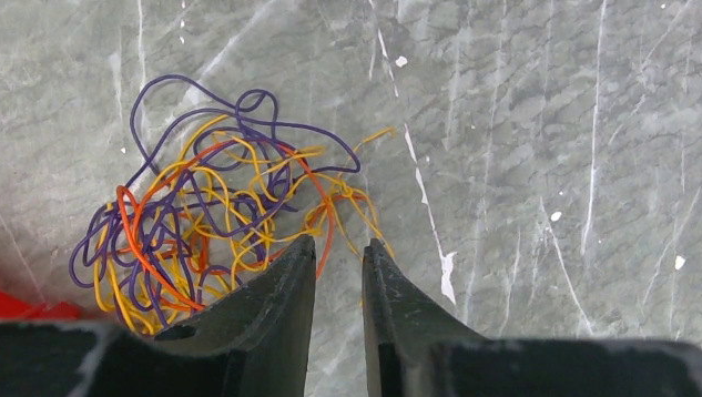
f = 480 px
Q: the depth at the point at (324,248)?
A: 278 mm
Q: the depth at the point at (53,181)?
A: 247 mm
Q: the depth at the point at (640,47)?
A: 325 mm
Q: the depth at the point at (337,111)?
A: 279 mm
Q: the depth at the point at (109,7)?
A: 251 mm
Q: the depth at the point at (196,238)?
A: 262 mm
Q: What's the depth of the point at (528,176) in this frame?
A: 307 mm
